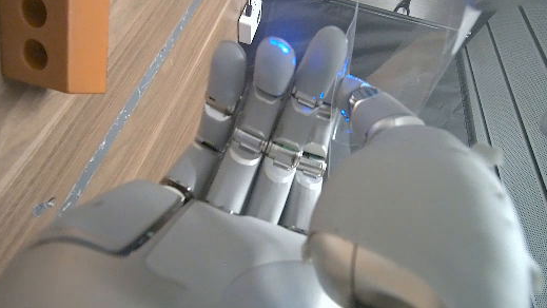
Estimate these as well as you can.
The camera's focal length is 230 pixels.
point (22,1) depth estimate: 7.1 in
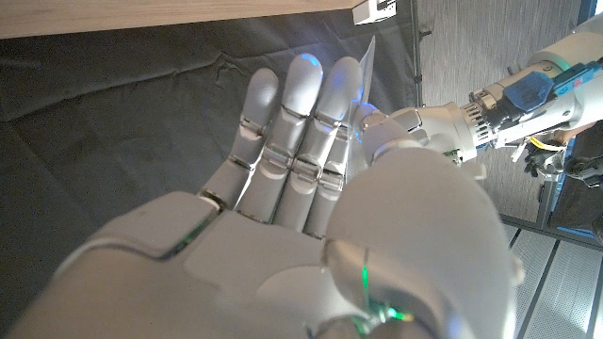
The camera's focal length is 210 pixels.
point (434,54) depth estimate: 70.4 in
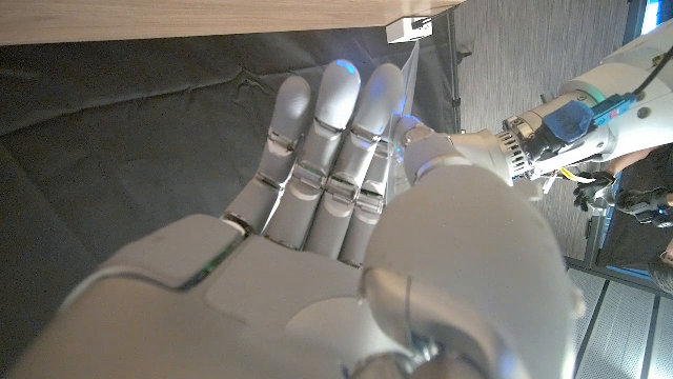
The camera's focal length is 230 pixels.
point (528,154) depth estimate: 8.3 in
